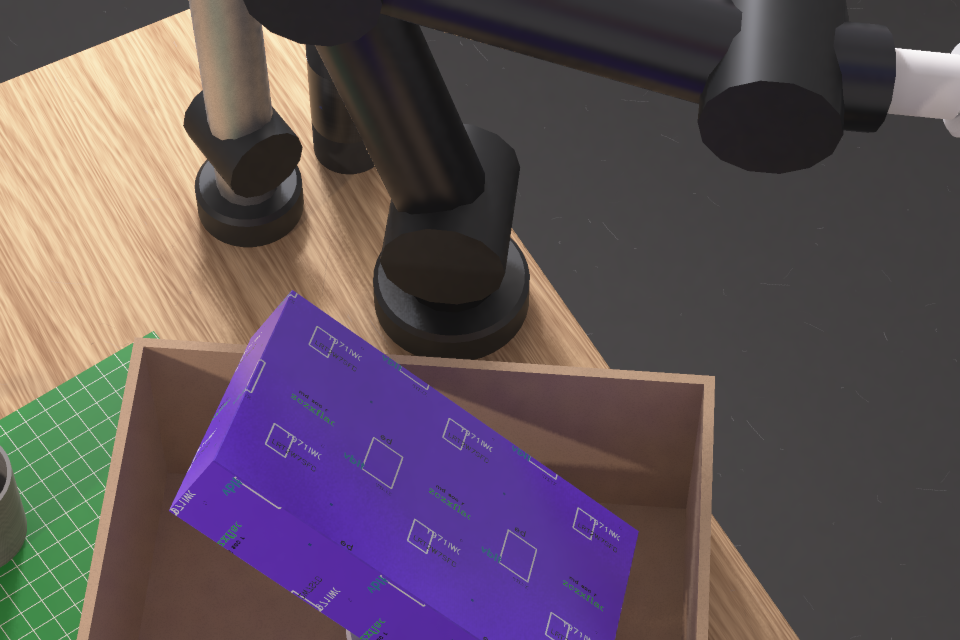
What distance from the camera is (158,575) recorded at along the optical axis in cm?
177.3

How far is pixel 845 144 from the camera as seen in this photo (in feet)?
10.072

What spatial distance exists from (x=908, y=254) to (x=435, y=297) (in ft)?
4.170

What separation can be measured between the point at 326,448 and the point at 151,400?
24.5cm

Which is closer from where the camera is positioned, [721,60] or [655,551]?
[721,60]

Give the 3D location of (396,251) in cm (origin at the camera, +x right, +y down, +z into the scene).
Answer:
(-6.1, -5.0, 178.8)

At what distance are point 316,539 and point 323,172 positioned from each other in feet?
1.870

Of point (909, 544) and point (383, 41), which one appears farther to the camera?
point (909, 544)

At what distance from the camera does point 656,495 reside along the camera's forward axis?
70.68 inches

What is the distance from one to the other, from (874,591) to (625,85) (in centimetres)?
77.1

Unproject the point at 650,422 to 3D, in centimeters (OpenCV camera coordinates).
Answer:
(11.9, 7.2, 171.5)

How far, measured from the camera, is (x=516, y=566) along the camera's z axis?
156.8 centimetres

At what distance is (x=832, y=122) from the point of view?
1.550 m

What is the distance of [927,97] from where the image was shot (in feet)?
5.219

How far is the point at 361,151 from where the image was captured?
77.52 inches

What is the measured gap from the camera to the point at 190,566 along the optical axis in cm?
177.8

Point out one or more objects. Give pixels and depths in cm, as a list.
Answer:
- box (395,499): 153.9 cm

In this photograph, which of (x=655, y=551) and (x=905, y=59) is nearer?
(x=905, y=59)
